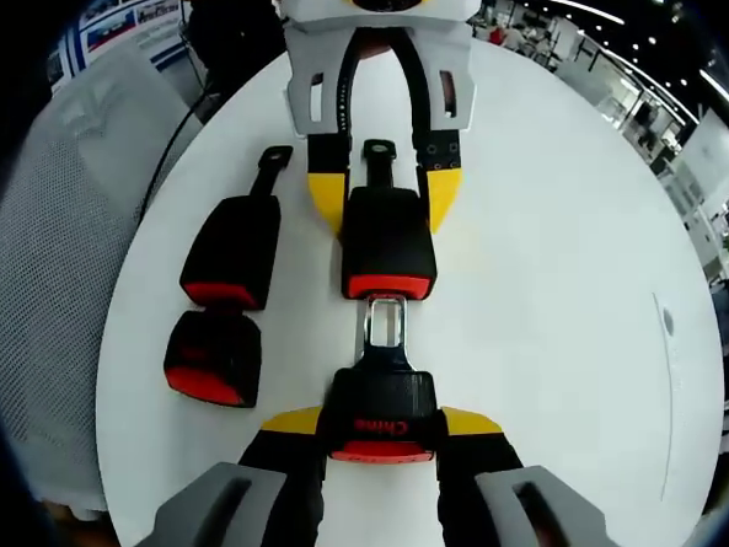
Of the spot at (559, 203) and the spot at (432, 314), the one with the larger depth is the spot at (559, 203).
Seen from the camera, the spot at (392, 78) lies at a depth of 0.34 m.
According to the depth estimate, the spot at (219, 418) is 0.12 m from the camera.
